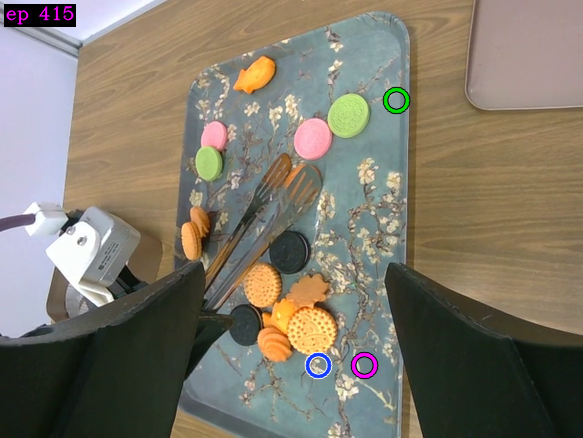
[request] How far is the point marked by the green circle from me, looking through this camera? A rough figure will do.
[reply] The depth is 34 cm.
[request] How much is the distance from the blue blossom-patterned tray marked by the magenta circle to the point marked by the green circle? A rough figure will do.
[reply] Around 25 cm.
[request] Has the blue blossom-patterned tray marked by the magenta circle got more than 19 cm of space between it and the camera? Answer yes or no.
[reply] Yes.
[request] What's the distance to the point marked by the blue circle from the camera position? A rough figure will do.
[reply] 36 cm or so.
